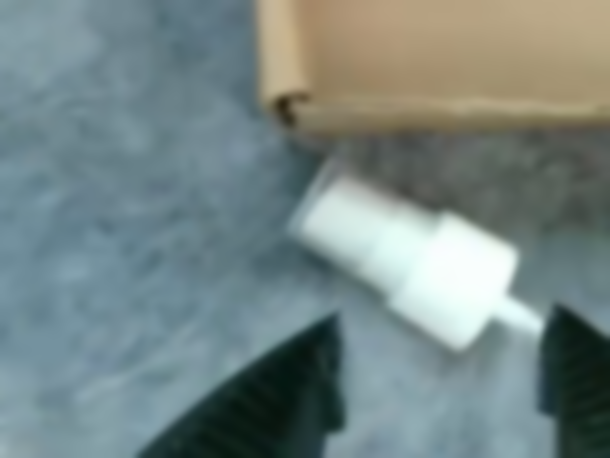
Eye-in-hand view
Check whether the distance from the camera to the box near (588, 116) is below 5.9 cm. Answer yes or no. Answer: no
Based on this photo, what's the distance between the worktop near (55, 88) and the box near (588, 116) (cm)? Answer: 10 cm
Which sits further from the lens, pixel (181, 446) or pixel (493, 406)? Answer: pixel (493, 406)
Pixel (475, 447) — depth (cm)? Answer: 15 cm
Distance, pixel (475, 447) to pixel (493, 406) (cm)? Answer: 1 cm
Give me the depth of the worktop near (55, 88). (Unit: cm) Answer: 15 cm
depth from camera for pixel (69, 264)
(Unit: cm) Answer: 15 cm
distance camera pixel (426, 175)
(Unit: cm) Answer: 15 cm
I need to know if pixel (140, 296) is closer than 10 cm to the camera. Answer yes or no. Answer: no
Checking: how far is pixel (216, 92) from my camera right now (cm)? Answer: 15 cm
